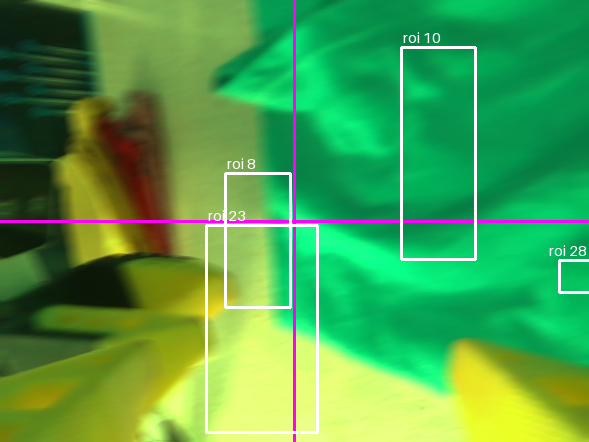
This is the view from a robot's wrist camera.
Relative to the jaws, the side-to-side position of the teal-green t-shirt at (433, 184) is 2.4 inches to the right.
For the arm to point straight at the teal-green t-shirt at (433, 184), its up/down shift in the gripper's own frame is 0.6 inches up.
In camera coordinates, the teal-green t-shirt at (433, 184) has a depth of 6.5 inches.
